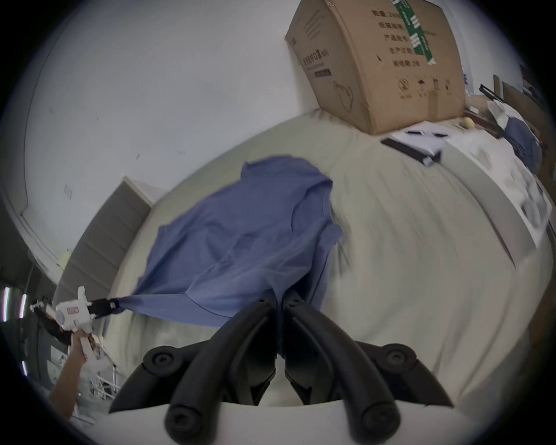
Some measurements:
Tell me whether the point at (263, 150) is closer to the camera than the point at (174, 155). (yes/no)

Yes

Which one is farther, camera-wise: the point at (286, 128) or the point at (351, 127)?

The point at (286, 128)

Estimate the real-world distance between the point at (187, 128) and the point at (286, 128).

640 mm

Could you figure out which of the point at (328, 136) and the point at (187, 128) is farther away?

The point at (187, 128)

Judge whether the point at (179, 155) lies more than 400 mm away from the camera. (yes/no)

Yes

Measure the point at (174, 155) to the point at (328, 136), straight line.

1015 mm

